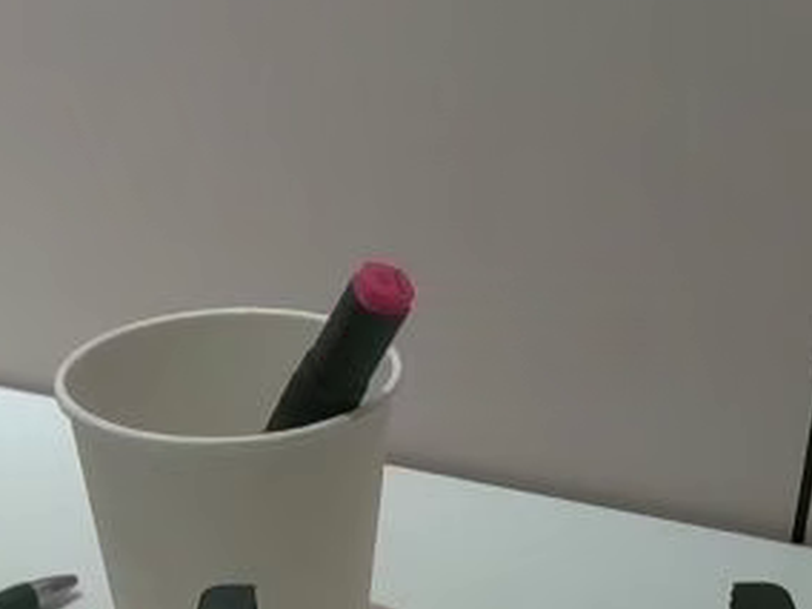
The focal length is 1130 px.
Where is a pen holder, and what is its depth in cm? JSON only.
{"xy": [204, 498], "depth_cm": 26.2}
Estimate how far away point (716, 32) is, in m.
0.376
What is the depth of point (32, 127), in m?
0.491
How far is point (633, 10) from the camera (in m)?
0.383
